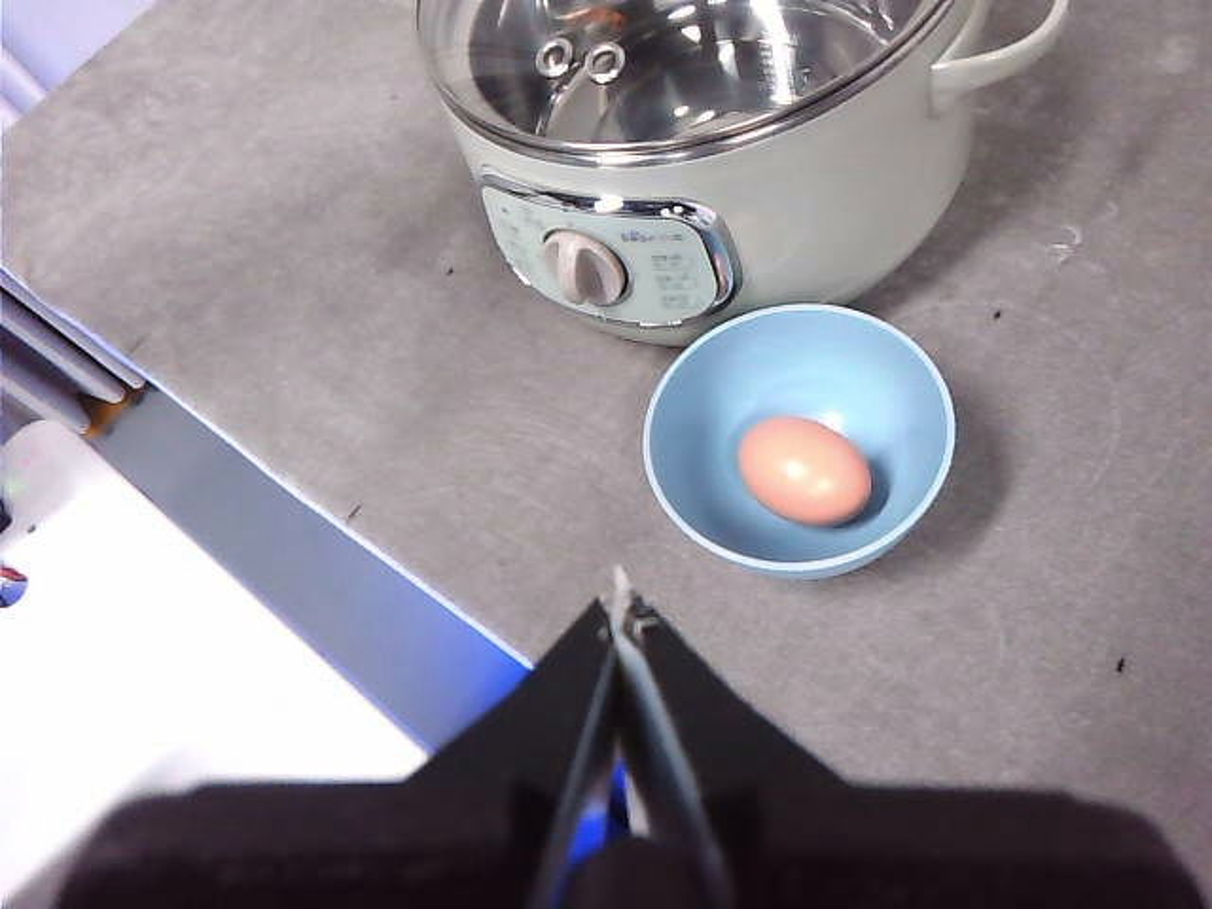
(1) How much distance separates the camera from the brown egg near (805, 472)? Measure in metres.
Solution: 0.346 meters
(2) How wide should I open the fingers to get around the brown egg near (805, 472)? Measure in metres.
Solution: 0.041 meters
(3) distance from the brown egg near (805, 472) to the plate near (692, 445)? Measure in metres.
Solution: 0.053 meters
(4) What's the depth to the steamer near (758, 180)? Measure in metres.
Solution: 0.319 meters
